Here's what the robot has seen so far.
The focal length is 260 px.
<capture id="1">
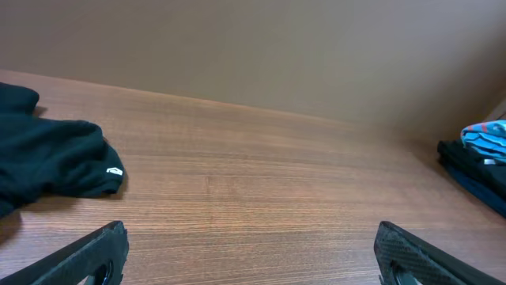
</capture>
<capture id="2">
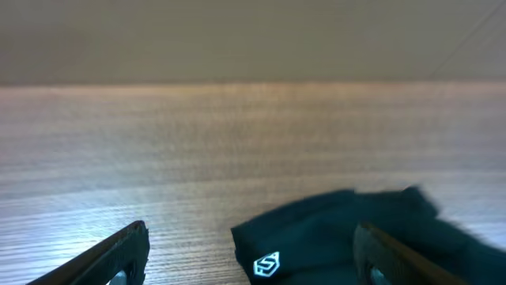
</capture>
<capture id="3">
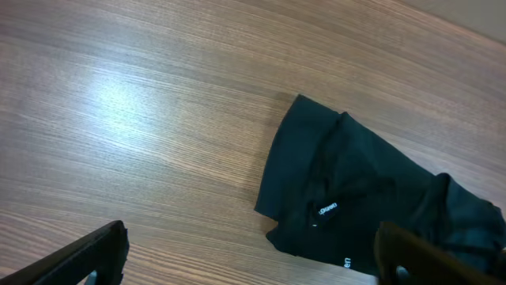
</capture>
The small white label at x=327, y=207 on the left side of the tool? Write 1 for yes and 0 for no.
0
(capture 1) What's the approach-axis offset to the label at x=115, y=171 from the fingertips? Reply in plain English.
That'd be 0.19 meters.
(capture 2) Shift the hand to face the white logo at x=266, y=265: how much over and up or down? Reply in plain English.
The offset is 0.01 meters to the right and 0.08 meters down.
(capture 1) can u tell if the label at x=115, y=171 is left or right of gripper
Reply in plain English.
Left!
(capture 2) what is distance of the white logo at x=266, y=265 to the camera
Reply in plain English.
Around 0.17 meters.
